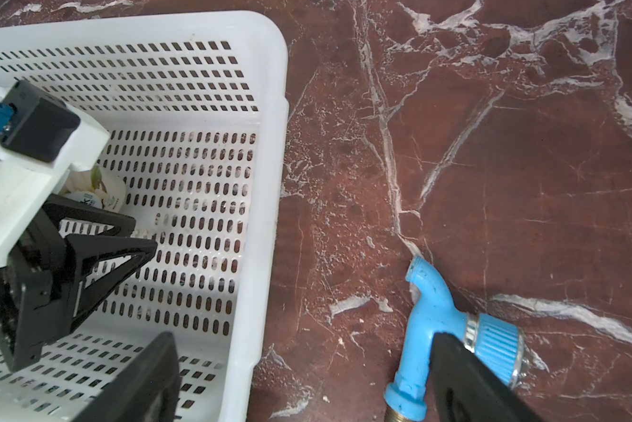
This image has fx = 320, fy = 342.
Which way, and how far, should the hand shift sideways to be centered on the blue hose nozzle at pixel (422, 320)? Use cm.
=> Right by 8.3 centimetres
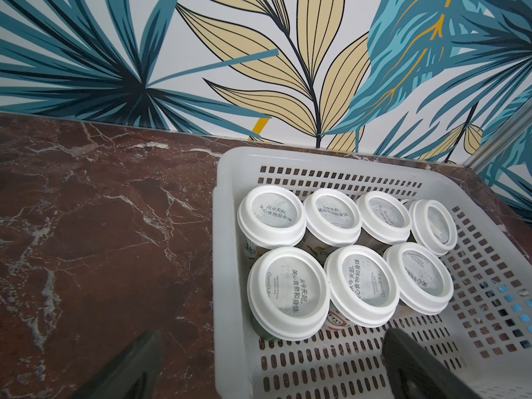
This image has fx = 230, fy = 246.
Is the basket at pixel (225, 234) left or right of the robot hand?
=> Left
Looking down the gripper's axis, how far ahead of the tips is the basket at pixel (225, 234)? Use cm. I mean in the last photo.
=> Approx. 9.1 centimetres
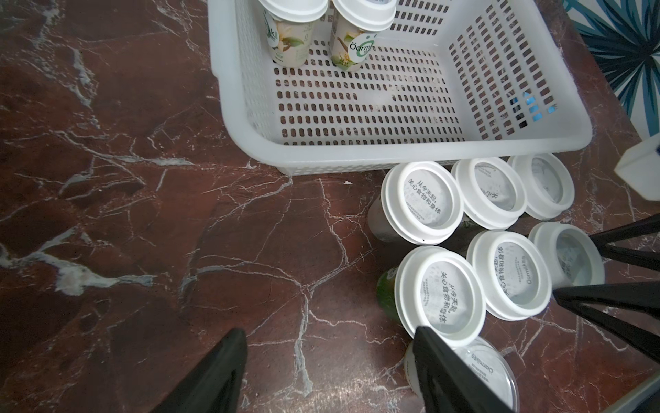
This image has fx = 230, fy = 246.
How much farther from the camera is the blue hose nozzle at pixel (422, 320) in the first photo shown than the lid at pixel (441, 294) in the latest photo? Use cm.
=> 4.3 centimetres
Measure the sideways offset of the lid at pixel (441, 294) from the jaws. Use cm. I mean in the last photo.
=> Right by 8.8 centimetres
